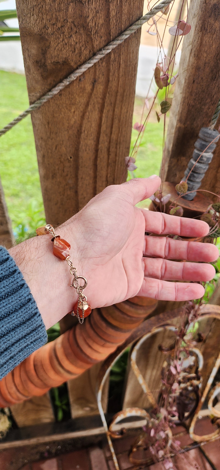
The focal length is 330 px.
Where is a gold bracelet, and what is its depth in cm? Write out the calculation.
Pixel: (65, 254)
Edges: (49, 223), (87, 316)
Apparent size = √((87 - 49)² + (316 - 223)²) = 100 px
Actual size ≈ 7.2 cm
Depth = focal length × actual size / apparent size = 330 × 7.2 / 100 = 23.8 cm
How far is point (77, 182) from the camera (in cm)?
26.6
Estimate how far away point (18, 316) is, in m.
0.207
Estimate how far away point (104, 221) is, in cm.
23.7
